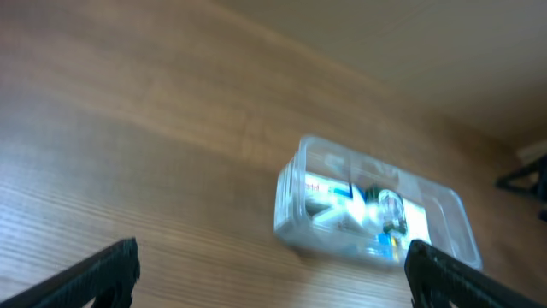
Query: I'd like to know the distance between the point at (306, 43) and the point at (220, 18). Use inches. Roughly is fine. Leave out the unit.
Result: 9
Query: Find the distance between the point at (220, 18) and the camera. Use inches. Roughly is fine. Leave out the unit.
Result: 24
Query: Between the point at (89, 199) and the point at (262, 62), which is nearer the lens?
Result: point at (89, 199)
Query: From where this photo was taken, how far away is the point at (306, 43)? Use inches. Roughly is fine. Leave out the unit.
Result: 27
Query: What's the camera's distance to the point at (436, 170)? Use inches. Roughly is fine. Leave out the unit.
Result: 26
